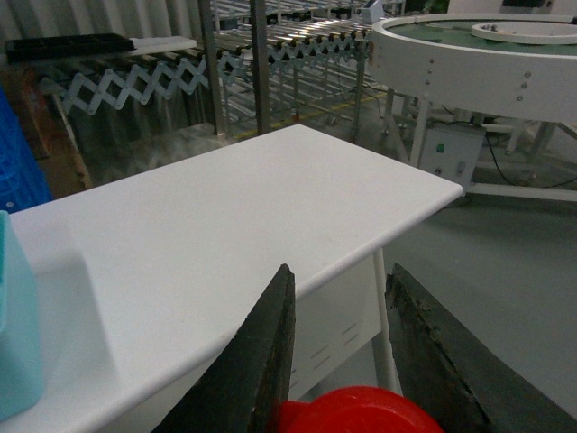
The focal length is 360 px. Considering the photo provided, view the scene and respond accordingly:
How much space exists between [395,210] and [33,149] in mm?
989

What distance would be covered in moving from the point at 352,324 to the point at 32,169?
2.707 feet

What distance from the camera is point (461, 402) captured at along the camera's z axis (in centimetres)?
6.3

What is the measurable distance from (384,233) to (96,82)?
4.732ft

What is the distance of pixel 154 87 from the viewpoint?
1.601 m

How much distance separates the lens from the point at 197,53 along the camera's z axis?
1717 millimetres

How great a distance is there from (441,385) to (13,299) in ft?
1.355

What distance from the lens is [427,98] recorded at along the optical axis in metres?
1.613

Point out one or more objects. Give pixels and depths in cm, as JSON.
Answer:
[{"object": "box", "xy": [15, 324], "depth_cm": 33.0}, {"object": "red block", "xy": [361, 411], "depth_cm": 6.3}]

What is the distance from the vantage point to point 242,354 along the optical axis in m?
0.070

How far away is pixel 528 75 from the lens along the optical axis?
4.470ft

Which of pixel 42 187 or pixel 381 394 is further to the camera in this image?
pixel 42 187

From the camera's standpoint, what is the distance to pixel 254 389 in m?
0.061

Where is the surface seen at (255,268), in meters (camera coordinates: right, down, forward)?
(-0.055, 0.062, 0.509)

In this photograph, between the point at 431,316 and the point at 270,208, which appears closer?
the point at 431,316

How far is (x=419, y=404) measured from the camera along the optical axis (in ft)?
0.254

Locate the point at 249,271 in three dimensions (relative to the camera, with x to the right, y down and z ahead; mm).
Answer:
(-63, 65, 503)

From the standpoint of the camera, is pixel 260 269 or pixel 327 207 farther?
pixel 327 207
